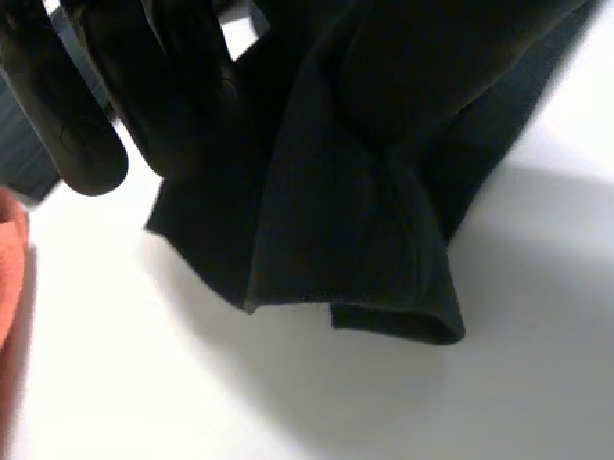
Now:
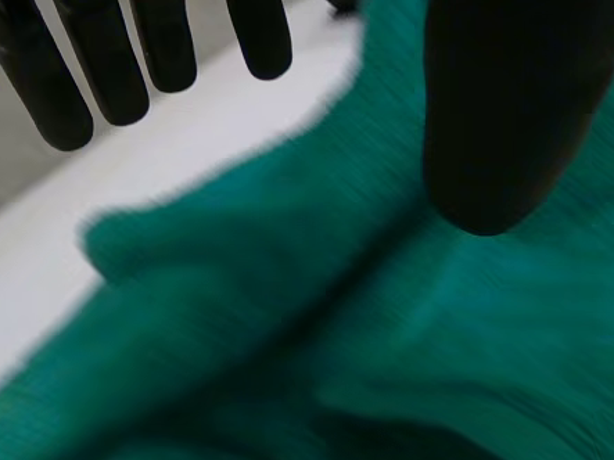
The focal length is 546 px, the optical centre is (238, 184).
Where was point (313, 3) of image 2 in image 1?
out of view
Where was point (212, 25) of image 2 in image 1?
out of view
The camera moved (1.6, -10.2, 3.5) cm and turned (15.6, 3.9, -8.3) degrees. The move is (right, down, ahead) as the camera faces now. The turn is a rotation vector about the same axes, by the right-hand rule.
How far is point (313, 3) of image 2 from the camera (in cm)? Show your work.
Match in image 1: out of view, so can't triangulate
Estimated depth: about 83.1 cm
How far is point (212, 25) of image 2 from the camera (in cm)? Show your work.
Match in image 1: out of view, so can't triangulate
Estimated depth: about 82.7 cm
